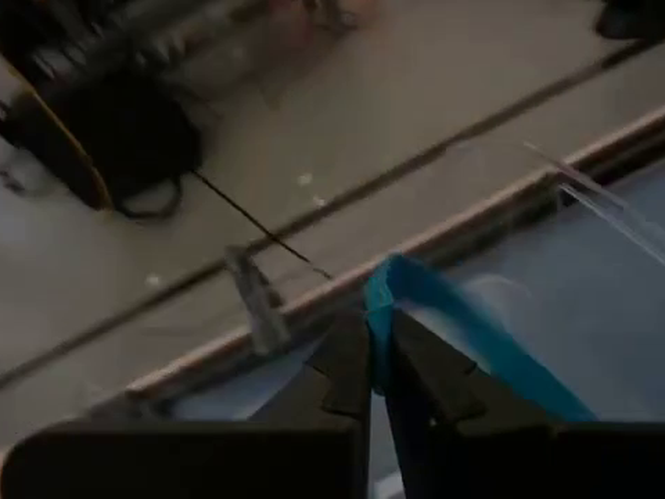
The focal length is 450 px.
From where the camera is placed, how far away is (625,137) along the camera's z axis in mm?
314

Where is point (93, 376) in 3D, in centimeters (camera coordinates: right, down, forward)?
(-84.2, 44.7, 157.7)

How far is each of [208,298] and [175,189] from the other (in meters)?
0.770

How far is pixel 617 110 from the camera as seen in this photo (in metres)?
1.464

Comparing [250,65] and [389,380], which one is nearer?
[389,380]

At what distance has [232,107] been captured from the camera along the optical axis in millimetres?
2423

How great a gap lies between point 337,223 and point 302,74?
1.154 meters

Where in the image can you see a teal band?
(475, 340)

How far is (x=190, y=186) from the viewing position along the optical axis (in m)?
2.104

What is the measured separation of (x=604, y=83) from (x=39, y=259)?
8.352 feet

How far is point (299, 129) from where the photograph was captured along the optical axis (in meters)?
2.063

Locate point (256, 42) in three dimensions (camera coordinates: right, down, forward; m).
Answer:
(-0.457, -1.256, 2.726)

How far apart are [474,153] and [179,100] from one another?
164.9 cm

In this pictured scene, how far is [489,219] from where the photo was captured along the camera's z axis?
0.315 metres

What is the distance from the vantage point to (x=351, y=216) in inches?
63.11

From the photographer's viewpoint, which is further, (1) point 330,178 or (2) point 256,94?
(2) point 256,94

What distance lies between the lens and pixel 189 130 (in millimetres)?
2184
